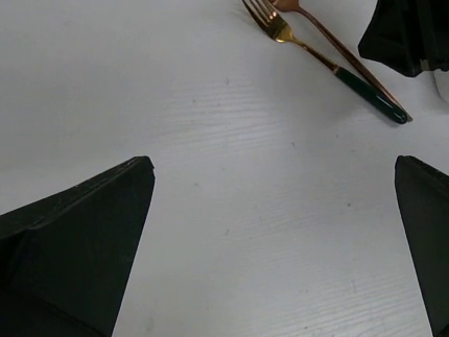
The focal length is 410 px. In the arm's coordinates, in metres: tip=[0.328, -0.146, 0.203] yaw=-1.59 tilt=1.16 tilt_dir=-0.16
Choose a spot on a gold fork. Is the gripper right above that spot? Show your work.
Gold fork: pixel (261, 10)
Where the gripper would land: (206, 197)
Error right in the image ≈ 0.042 m
Error up in the image ≈ 0.167 m
Image right, in the arm's axes = (cos(yaw), sin(yaw)) = (cos(-1.59), sin(-1.59)) = (-0.019, -1.000)
Image up, in the arm's axes = (-sin(yaw), cos(yaw)) = (1.000, -0.019)
Move = error right × image right + error up × image up = 0.042 × (-0.019, -1.000) + 0.167 × (1.000, -0.019) = (0.166, -0.045) m
Target = tip + move = (0.328, -0.146) + (0.166, -0.045) = (0.494, -0.191) m
Length of the move = √(0.166² + (-0.045)²) = 0.172 m
Lined up (within 0.02 m)? 0.172 ≥ 0.02, so no
